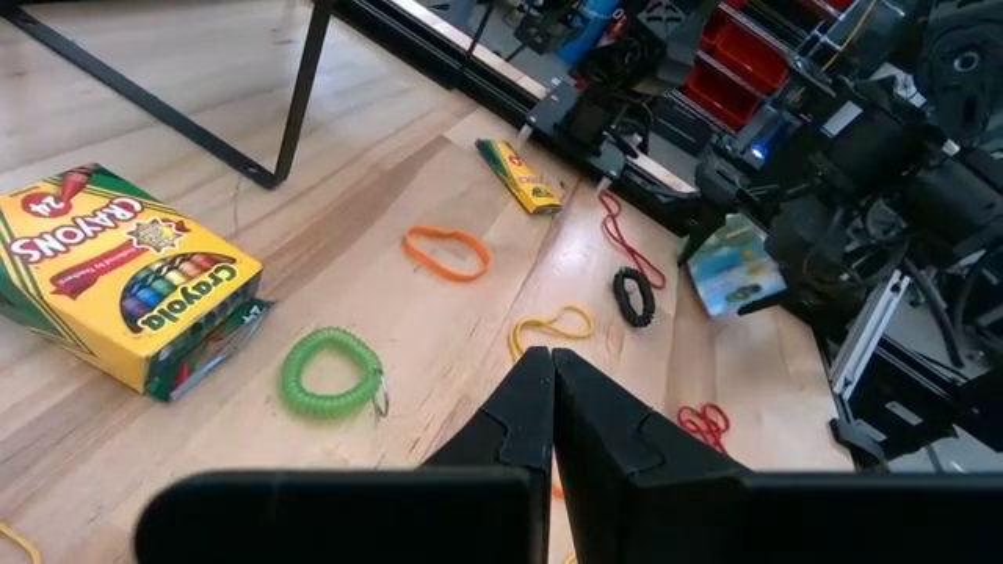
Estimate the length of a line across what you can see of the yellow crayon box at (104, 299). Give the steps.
Real size: about 7.9 cm
Edges: (74, 353), (160, 204)
Size in the image = sqrt((160 - 74)^2 + (353 - 204)^2) = 172 px
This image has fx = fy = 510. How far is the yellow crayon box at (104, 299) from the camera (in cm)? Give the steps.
Depth = focal length * real size / size in the image = 510 * 7.9 / 172 = 23.4 cm
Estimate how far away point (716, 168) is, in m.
0.450
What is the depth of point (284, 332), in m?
0.264
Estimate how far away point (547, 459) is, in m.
0.064
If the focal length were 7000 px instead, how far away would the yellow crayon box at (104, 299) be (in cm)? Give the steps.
Depth = focal length * real size / size in the image = 7000 * 7.9 / 172 = 321.5 cm
